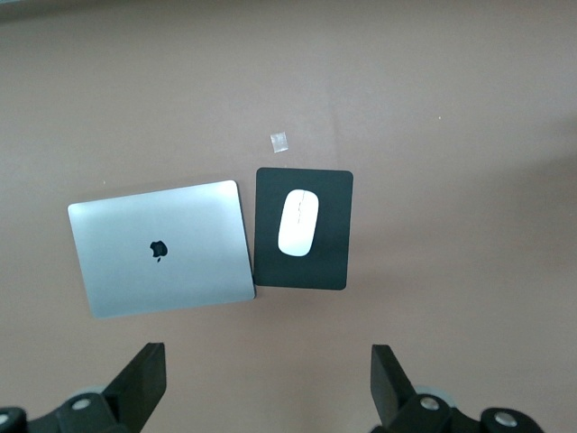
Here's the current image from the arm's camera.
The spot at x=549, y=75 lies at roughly 54.9 cm from the camera.
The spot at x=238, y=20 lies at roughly 56.2 cm from the camera.
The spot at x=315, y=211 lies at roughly 58.9 cm from the camera.
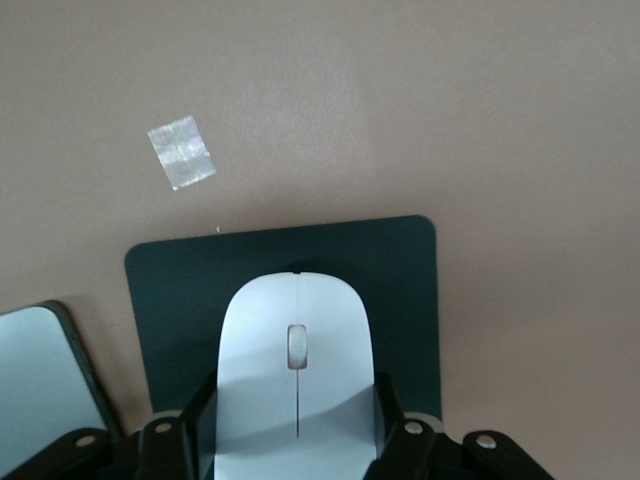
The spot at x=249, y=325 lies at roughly 14.6 cm from the camera.
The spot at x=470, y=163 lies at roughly 20.3 cm from the camera.
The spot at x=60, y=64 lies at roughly 17.8 cm from the camera.
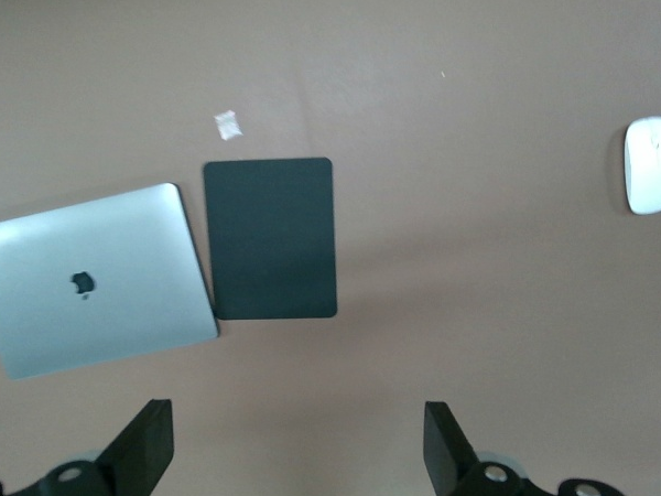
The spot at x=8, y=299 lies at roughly 55.5 cm from the camera.
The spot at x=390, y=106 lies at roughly 51.5 cm from the camera.
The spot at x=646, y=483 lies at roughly 60.4 cm from the camera.
